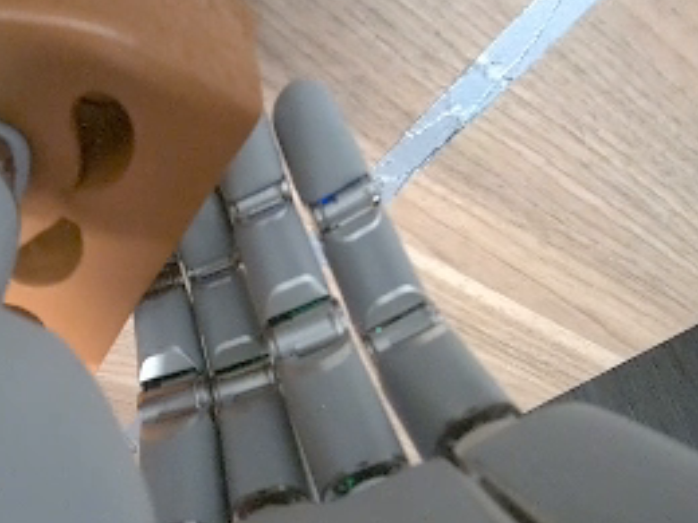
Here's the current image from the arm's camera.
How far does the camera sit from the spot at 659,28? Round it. roughly 26cm
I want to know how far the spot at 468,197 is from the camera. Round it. roughly 29cm
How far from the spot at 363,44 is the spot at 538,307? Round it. roughly 19cm
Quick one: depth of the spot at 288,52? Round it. roughly 23cm
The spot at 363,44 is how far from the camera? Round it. roughly 23cm
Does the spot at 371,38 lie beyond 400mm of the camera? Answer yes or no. no
